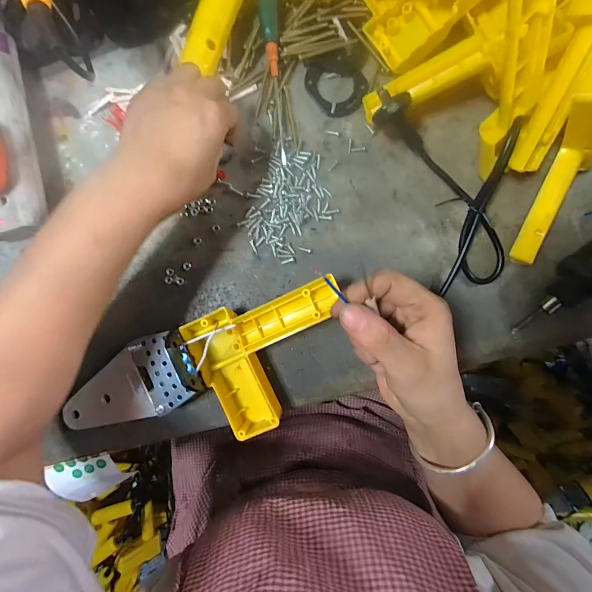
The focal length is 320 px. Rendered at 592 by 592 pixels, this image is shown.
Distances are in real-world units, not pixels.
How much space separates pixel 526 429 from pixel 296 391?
0.960m

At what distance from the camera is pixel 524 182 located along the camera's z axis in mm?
302

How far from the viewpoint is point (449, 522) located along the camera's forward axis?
31.1cm

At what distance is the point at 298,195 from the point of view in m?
0.308

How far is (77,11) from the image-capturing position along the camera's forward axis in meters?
0.299

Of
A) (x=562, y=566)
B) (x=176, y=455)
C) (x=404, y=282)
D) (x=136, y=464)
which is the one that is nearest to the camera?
(x=404, y=282)

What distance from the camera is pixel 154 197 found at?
8.39 inches

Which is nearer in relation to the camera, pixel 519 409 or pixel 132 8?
pixel 132 8

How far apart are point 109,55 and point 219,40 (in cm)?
11.1

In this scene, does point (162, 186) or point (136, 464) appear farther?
point (136, 464)

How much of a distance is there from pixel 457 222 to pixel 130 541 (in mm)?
1122

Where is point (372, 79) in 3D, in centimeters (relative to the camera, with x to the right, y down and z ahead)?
(7.2, -20.4, 30.7)

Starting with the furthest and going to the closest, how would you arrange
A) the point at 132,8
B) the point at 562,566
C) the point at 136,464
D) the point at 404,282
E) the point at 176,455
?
the point at 136,464, the point at 176,455, the point at 132,8, the point at 562,566, the point at 404,282

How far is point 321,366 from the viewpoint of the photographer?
317mm

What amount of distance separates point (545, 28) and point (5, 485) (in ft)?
1.417

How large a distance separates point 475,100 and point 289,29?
186 mm

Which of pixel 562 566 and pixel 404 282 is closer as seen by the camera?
pixel 404 282

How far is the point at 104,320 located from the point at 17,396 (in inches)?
4.93

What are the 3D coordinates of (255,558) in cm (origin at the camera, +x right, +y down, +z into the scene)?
(-2.8, 18.0, 22.2)

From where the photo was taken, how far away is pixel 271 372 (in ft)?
1.036

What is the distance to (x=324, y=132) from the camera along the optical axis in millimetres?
310

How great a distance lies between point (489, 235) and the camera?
30.6 cm

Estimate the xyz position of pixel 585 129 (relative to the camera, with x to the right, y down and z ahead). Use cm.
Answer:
(21.5, -12.4, 24.1)
